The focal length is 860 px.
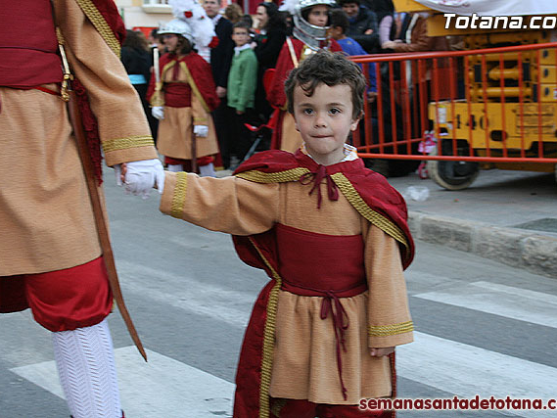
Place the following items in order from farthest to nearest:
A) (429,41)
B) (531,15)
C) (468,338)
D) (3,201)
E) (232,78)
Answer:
(232,78), (429,41), (531,15), (468,338), (3,201)

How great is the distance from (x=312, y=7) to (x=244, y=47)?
3.49 metres

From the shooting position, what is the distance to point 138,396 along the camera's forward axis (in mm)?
3750

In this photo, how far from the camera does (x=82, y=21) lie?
280 cm

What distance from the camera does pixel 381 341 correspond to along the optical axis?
2734 mm

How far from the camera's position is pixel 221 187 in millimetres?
2822

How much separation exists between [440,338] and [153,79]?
607cm

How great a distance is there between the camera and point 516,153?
25.6 ft

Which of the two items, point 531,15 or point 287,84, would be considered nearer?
point 287,84

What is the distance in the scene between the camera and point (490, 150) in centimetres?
790

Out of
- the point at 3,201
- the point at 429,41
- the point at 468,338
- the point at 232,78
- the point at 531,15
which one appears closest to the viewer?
the point at 3,201

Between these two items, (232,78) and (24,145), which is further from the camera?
(232,78)

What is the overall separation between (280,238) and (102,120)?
0.70 m

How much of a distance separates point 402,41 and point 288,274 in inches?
296

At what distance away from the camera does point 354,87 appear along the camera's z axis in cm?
281

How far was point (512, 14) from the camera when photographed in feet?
24.3

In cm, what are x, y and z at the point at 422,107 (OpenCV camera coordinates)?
(146, -103, 869)

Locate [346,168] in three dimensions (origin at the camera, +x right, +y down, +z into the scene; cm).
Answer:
(22, -13, 285)

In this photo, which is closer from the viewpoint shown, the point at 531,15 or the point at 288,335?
the point at 288,335

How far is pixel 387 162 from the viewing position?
30.9ft

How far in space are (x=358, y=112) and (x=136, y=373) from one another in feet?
6.08

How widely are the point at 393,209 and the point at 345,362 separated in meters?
0.52

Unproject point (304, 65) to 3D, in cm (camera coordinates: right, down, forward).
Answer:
(9, -47, 280)
